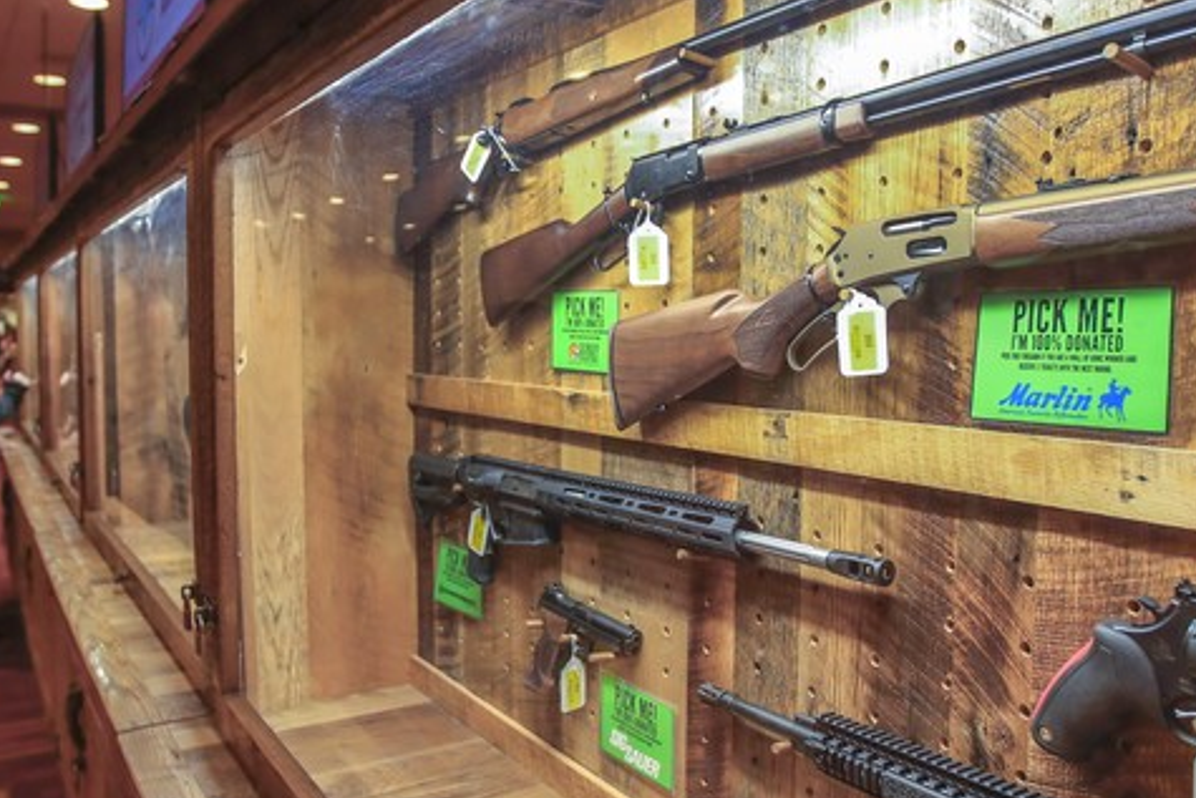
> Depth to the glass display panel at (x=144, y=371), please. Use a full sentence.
Along the camera's viewing axis, the glass display panel at (x=144, y=371) is 11 ft out.
